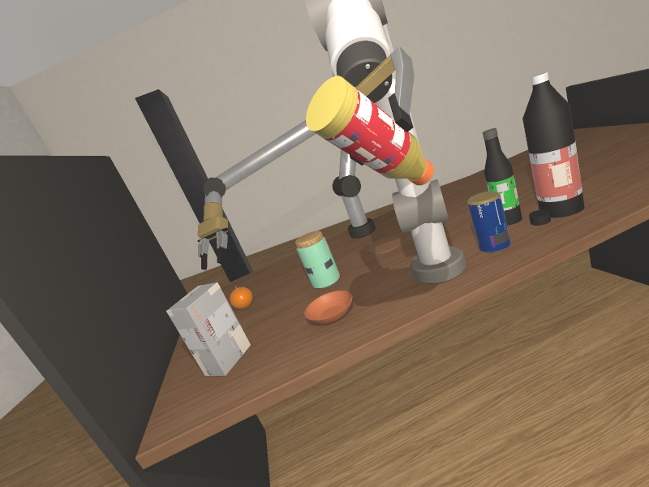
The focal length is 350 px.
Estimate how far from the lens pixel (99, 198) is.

34.8in

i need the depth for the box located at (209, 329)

27.2in

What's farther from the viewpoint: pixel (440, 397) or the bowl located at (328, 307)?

pixel (440, 397)

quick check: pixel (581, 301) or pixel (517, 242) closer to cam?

pixel (517, 242)

